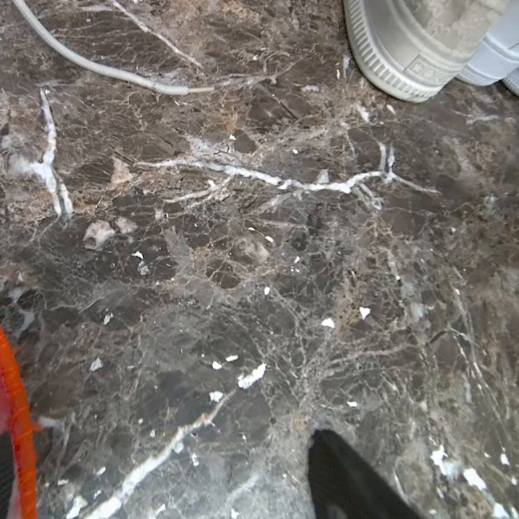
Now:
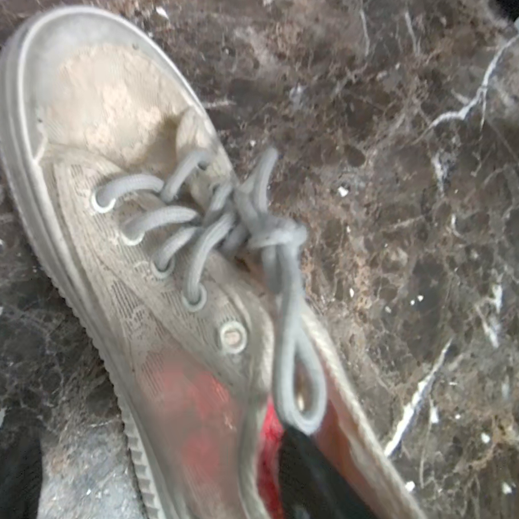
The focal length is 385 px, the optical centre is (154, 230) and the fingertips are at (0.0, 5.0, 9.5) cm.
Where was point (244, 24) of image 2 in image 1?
[451, 134]
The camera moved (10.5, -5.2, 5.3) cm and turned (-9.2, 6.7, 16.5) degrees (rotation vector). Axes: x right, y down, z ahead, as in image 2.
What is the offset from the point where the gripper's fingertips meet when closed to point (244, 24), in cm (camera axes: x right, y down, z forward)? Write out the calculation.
Same point in image 1: (451, 134)
Lens distortion: small
Without the rotation = (451, 134) rotated by (9.2, -6.7, -16.5) degrees = (356, 0)
Disparity in x = 356 - 244 = 112 px
Pixels from centre = 356 - 154 = 202 px
Depth = (focal length * move right - pixels from centre * move ahead) / disparity = (385 * 10.5 - 202 * 5.3) / 112 = (4042.5 - 1070.6) / 112 = 2971.9 / 112 = 26.5 cm
Right of the camera: about 6.2 cm
Down from the camera: about -13.3 cm
Offset = (right, down, depth) - fingertips = (6.2, -13.3, 26.5) - (0.0, 5.0, 9.5) = (6.2, -18.3, 17.0) cm
Between the fingers? no
